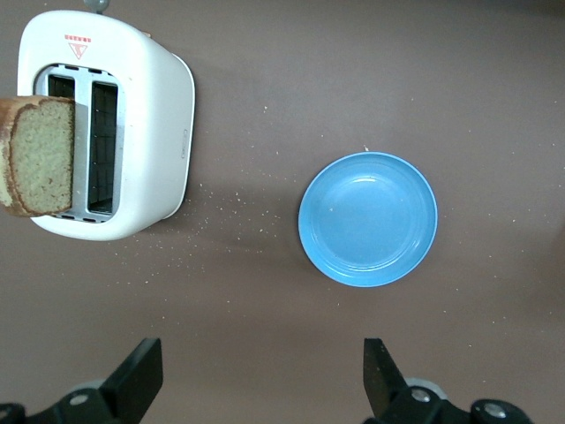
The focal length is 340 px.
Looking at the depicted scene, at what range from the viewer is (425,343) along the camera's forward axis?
0.557 m

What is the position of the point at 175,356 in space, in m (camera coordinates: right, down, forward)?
(-0.182, 0.232, 0.561)

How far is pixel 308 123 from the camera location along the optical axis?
485mm

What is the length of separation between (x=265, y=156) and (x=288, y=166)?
3.6cm

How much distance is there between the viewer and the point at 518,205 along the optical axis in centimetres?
51.0

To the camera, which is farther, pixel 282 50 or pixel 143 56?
pixel 282 50

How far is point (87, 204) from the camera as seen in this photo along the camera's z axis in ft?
1.148

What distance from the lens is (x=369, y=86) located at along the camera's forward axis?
475mm

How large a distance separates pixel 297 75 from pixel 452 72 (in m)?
0.215

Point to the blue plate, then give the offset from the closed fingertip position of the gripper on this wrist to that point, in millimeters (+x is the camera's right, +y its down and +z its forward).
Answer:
[368,218], offset (133, -58, 342)

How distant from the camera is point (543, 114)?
483 millimetres

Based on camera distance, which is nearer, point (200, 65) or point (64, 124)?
point (64, 124)

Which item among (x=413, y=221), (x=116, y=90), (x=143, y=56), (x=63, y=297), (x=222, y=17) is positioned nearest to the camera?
(x=143, y=56)

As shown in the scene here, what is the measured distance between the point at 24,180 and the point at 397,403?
319mm

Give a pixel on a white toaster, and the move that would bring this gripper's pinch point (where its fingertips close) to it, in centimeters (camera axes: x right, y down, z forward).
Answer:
(146, 124), offset (-12.6, -15.2, 17.0)

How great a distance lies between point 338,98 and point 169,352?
18.86 inches

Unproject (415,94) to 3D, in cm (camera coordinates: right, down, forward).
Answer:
(18.2, -17.1, 47.7)

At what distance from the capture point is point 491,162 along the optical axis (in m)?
0.497

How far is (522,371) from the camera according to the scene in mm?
568
